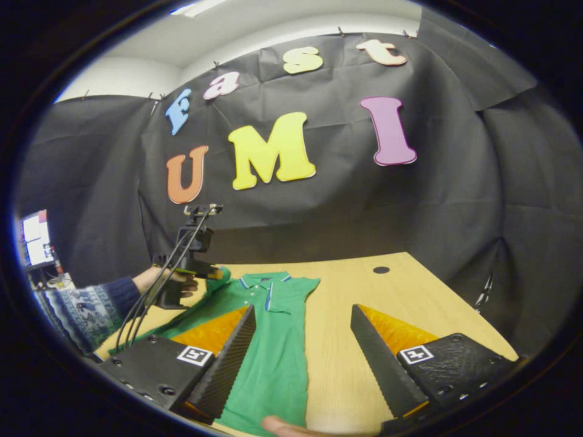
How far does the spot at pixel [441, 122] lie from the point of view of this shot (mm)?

~476 mm

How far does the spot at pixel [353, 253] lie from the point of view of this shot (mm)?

~698 mm

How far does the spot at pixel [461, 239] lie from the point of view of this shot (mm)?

~501 mm

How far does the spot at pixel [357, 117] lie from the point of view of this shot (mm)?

~584 mm

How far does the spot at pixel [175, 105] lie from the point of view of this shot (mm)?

~891 mm

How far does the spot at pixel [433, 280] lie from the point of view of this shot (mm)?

~408 mm

